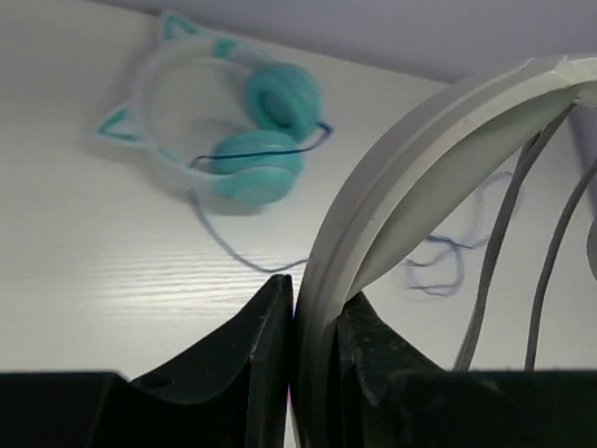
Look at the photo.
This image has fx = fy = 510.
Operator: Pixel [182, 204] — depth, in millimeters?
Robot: 503 millimeters
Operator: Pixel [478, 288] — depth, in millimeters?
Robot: 637 millimeters
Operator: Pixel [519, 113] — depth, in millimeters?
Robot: 122 millimeters
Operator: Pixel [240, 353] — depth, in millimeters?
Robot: 88 millimeters
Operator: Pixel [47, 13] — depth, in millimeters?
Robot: 500 millimeters
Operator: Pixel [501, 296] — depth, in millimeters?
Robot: 656 millimeters
